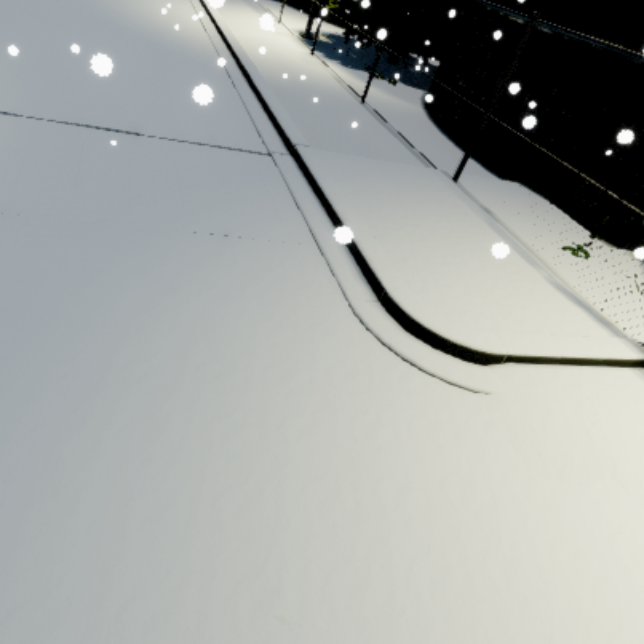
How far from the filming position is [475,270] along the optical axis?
7.27 metres

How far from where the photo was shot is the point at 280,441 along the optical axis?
4.26m

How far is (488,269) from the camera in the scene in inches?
293

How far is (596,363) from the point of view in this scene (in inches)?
257

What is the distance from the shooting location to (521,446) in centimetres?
515

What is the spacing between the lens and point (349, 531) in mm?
3857

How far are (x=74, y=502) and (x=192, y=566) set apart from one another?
887mm

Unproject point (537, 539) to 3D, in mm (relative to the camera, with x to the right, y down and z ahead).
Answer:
(1674, 1701, 4381)

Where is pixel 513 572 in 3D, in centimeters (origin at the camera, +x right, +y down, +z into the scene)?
(138, 183, 408)

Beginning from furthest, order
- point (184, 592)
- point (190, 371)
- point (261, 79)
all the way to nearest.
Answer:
point (261, 79)
point (190, 371)
point (184, 592)

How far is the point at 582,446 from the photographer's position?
5348 millimetres

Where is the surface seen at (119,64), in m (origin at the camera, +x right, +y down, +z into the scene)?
(-4.62, -5.85, 10.82)

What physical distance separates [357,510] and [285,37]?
19.2m

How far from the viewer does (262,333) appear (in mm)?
5247

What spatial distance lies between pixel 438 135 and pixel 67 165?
9647 millimetres

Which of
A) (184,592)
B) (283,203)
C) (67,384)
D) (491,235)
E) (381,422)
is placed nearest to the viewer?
(184,592)

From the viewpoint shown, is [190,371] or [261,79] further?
[261,79]

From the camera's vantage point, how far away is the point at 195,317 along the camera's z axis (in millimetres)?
5092

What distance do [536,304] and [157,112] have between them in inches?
288

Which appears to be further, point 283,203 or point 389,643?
point 283,203

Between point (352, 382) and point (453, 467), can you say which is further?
point (352, 382)

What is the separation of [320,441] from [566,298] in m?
4.76

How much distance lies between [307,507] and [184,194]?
16.0 ft
